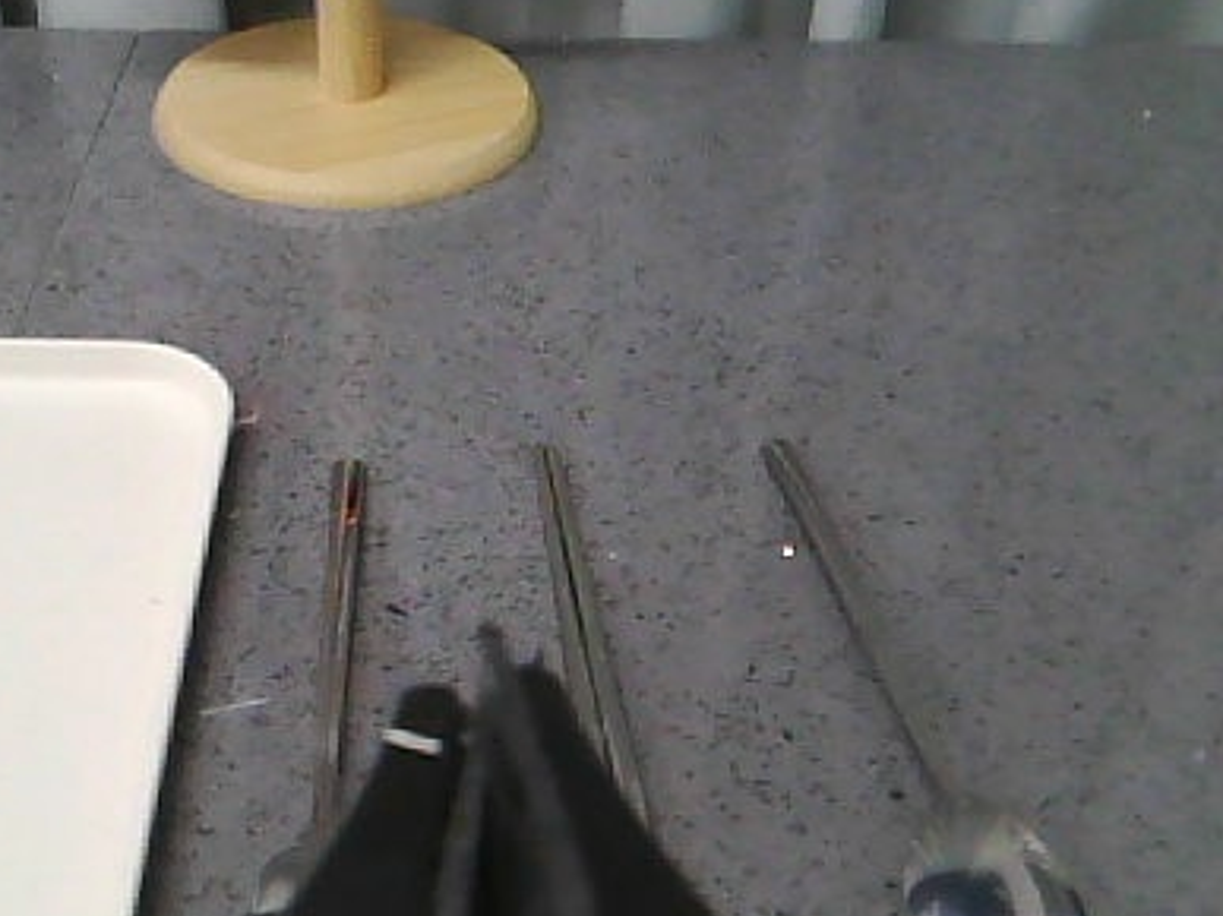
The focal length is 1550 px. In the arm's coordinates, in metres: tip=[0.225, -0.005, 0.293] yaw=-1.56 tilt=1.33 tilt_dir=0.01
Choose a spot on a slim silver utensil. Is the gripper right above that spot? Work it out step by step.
Slim silver utensil: at (330, 702)
Spot straight below the gripper: below the image
Error right in the image ≈ -0.039 m
Error up in the image ≈ 0.179 m
Image right, in the arm's axes = (cos(yaw), sin(yaw)) = (cos(-1.56), sin(-1.56)) = (0.011, -1.000)
Image up, in the arm's axes = (-sin(yaw), cos(yaw)) = (1.000, 0.011)
Move = error right × image right + error up × image up = -0.039 × (0.011, -1.000) + 0.179 × (1.000, 0.011) = (0.179, 0.041) m
New position = tip + move = (0.225, -0.005) + (0.179, 0.041) = (0.404, 0.036) m
Length of the move = √(0.179² + 0.041²) = 0.184 m
Lined up (within 0.02 m)? 0.184 ≥ 0.02, so no
